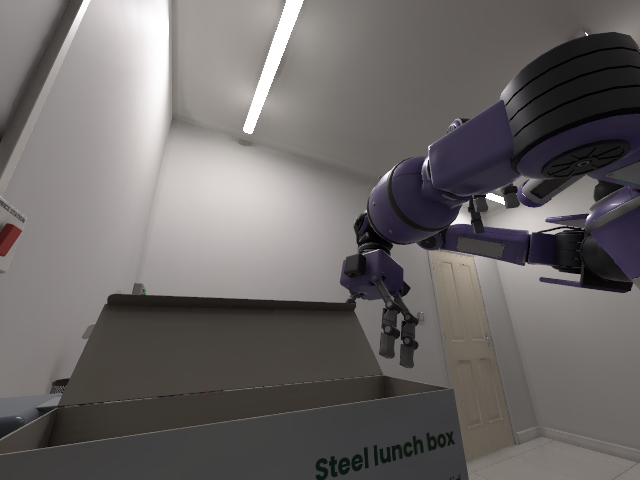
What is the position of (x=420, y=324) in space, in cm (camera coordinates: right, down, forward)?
(98.8, 83.1, 257.5)

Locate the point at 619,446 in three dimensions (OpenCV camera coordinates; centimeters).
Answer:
(272.2, 187.7, 238.1)

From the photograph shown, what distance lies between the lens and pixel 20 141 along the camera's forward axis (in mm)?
379

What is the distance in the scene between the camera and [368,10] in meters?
1.387

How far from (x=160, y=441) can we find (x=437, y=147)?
1.179 feet

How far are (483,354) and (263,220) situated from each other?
275.8 cm

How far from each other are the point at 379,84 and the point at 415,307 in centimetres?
199.8

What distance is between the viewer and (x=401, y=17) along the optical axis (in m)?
1.420

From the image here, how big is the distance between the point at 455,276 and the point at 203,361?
3303 millimetres

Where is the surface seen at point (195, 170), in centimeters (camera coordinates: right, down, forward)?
(-94.9, -53.0, 199.6)

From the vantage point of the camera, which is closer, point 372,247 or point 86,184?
point 372,247

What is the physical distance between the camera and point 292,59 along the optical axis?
1.626 meters

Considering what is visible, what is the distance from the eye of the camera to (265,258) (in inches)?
80.29

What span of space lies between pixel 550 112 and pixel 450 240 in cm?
67.8

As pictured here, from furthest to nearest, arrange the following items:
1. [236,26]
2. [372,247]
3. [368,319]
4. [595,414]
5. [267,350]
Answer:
[595,414] → [368,319] → [236,26] → [372,247] → [267,350]

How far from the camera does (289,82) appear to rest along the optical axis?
69.82 inches

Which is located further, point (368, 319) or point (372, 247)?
point (368, 319)

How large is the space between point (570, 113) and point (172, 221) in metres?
2.012

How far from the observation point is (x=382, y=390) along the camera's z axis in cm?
29.5

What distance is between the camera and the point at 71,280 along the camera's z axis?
0.679 m

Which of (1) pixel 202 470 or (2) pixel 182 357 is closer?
(1) pixel 202 470

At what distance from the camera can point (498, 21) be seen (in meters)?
1.446

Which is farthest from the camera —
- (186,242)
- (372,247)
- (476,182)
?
(186,242)
